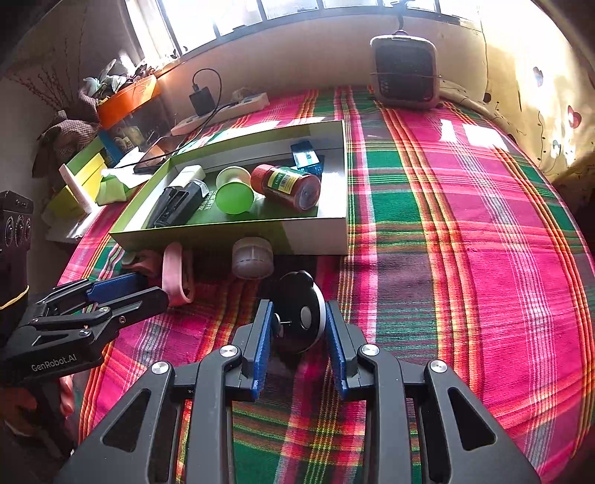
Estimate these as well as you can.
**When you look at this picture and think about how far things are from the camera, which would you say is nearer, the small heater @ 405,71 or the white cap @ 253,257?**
The closer one is the white cap.

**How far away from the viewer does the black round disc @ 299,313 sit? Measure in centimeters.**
It's roughly 10.8 cm from the lens.

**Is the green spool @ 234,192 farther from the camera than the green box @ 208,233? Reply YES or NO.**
YES

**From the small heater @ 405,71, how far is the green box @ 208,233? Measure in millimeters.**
Roughly 370 mm.

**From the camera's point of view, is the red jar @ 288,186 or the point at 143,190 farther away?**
That would be the point at 143,190.

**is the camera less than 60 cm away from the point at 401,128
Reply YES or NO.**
YES

